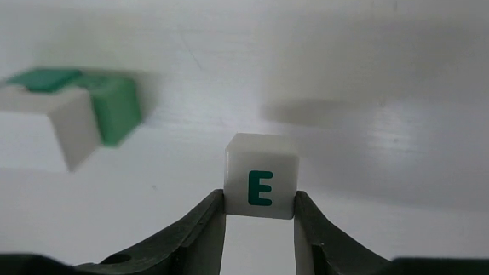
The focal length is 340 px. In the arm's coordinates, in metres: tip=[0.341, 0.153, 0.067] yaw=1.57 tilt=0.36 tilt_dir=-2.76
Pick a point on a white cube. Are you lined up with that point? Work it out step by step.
White cube: pixel (261, 162)
Where the gripper would land: (259, 197)
Offset right in the image ≈ 0.002 m
Offset up in the image ≈ 0.023 m
Image right, in the arm's axes = (cos(yaw), sin(yaw)) = (cos(1.57), sin(1.57)) = (0.001, 1.000)
Image up, in the arm's axes = (-sin(yaw), cos(yaw)) = (-1.000, 0.001)
Move = offset right × image right + offset up × image up = 0.002 × (0.001, 1.000) + 0.023 × (-1.000, 0.001) = (-0.023, 0.002) m
Target = tip + move = (0.341, 0.153) + (-0.023, 0.002) = (0.318, 0.155) m
Length of the move = √((-0.023)² + 0.002²) = 0.023 m
Lined up (within 0.02 m)? 0.023 ≥ 0.02, so no
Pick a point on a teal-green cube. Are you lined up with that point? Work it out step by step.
Teal-green cube: pixel (114, 97)
Where the gripper would land: (259, 197)
Offset right in the image ≈ -0.081 m
Offset up in the image ≈ 0.031 m
Image right, in the arm's axes = (cos(yaw), sin(yaw)) = (cos(1.57), sin(1.57)) = (0.001, 1.000)
Image up, in the arm's axes = (-sin(yaw), cos(yaw)) = (-1.000, 0.001)
Move = offset right × image right + offset up × image up = -0.081 × (0.001, 1.000) + 0.031 × (-1.000, 0.001) = (-0.031, -0.081) m
Target = tip + move = (0.341, 0.153) + (-0.031, -0.081) = (0.310, 0.072) m
Length of the move = √((-0.031)² + (-0.081)²) = 0.087 m
Lined up (within 0.02 m)? 0.087 ≥ 0.02, so no
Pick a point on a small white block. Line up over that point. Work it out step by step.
Small white block: pixel (42, 131)
Where the gripper would land: (259, 197)
Offset right in the image ≈ -0.091 m
Offset up in the image ≈ 0.030 m
Image right, in the arm's axes = (cos(yaw), sin(yaw)) = (cos(1.57), sin(1.57)) = (0.001, 1.000)
Image up, in the arm's axes = (-sin(yaw), cos(yaw)) = (-1.000, 0.001)
Move = offset right × image right + offset up × image up = -0.091 × (0.001, 1.000) + 0.030 × (-1.000, 0.001) = (-0.030, -0.091) m
Target = tip + move = (0.341, 0.153) + (-0.030, -0.091) = (0.311, 0.062) m
Length of the move = √((-0.030)² + (-0.091)²) = 0.096 m
Already lined up (within 0.02 m)? 0.096 ≥ 0.02, so no
